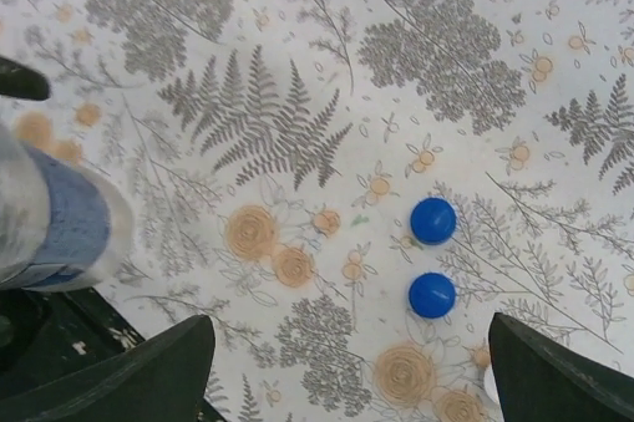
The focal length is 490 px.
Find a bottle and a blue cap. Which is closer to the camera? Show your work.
Bottle: at (44, 225), depth: about 13.1 cm
Blue cap: at (431, 295), depth: about 31.1 cm
Comparison: 13.1 < 31.1
Answer: bottle
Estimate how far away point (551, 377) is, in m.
0.103
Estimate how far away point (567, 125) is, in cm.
31.1
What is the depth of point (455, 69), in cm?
32.9
